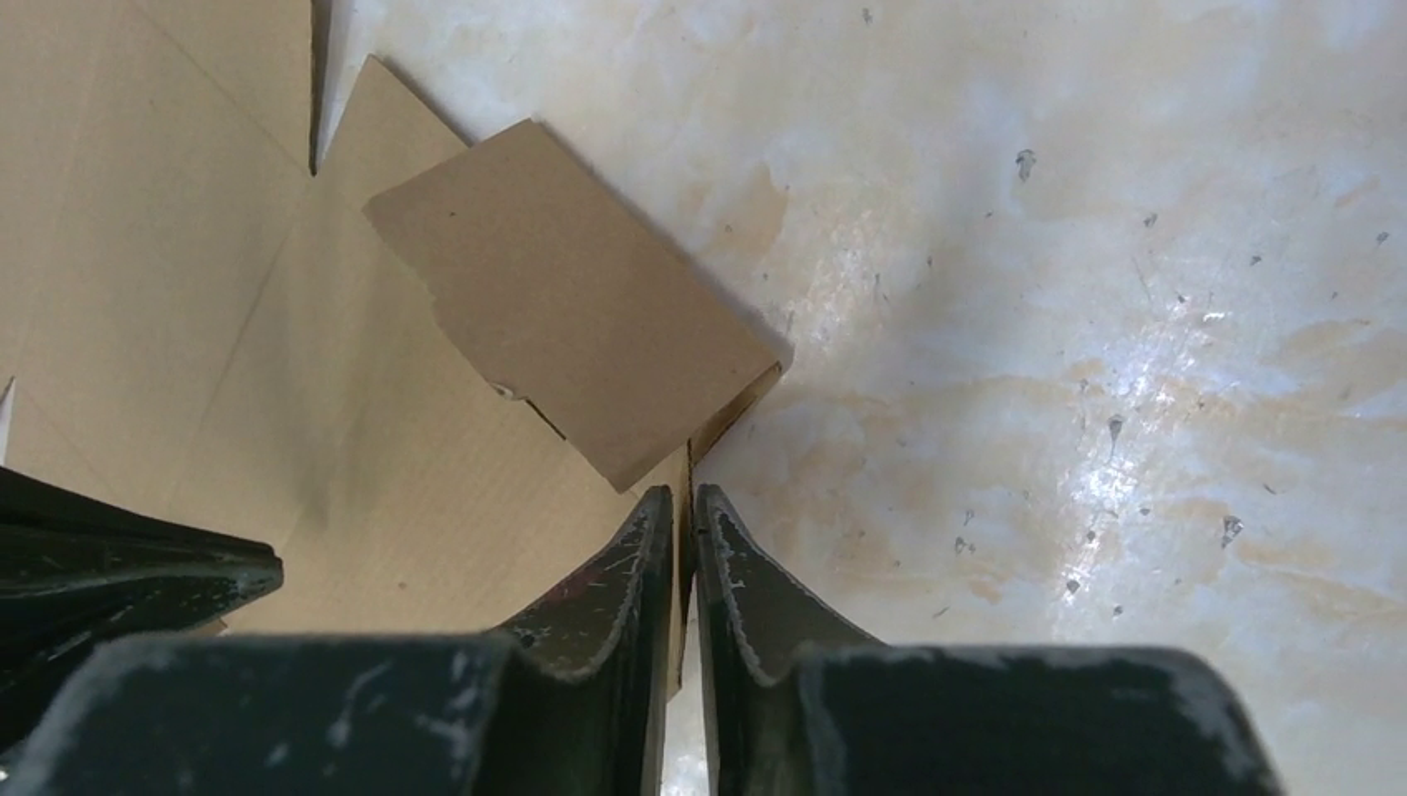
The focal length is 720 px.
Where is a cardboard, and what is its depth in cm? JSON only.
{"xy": [578, 314], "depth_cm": 16.1}
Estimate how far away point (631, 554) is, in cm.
10.5
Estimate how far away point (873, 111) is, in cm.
15.1
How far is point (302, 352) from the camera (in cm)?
22.6
